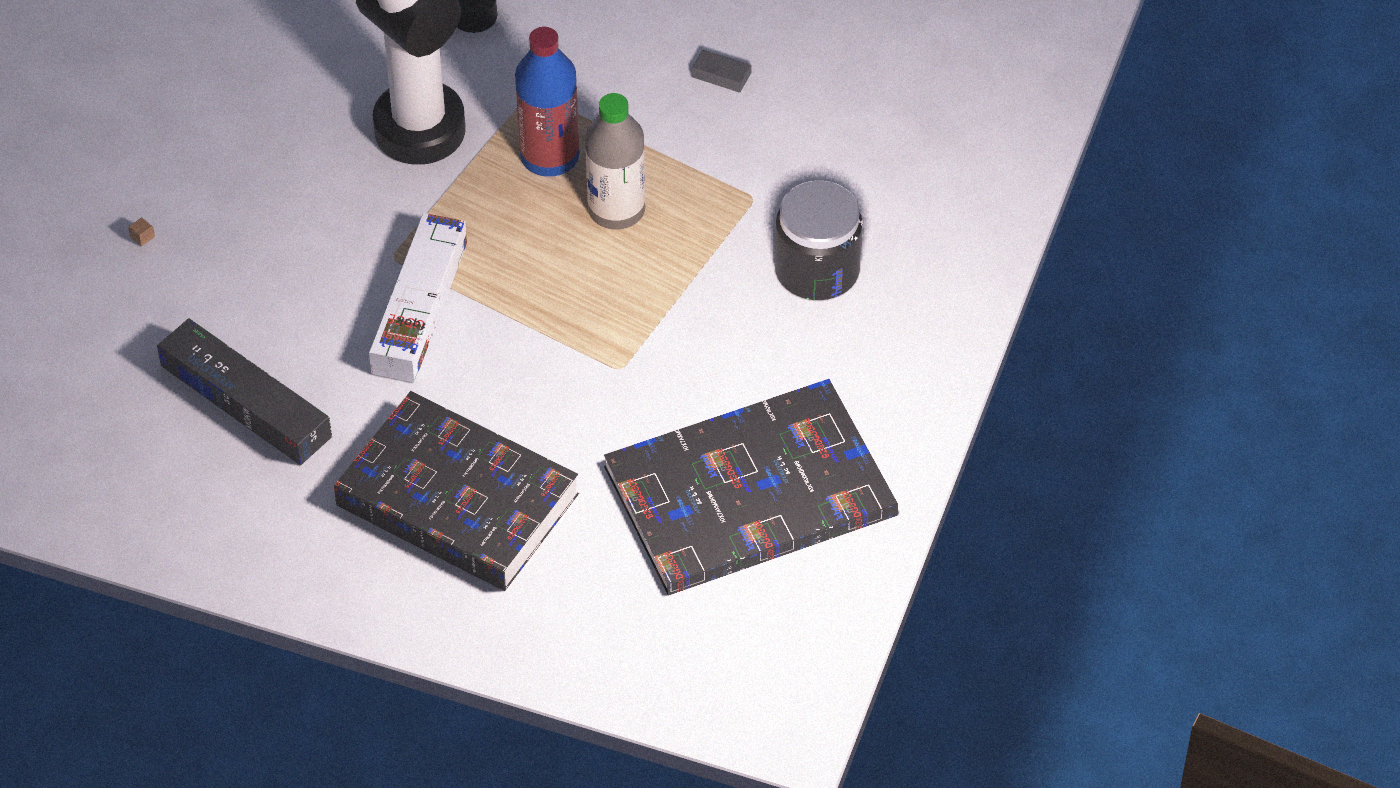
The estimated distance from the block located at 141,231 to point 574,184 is 0.5 meters.
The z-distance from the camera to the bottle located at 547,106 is 3.9 meters.
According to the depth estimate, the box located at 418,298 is 3.8 meters from the camera.
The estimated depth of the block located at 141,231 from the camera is 3.9 meters.
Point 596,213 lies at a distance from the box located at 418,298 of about 0.2 meters.
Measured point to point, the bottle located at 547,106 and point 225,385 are 0.4 meters apart.
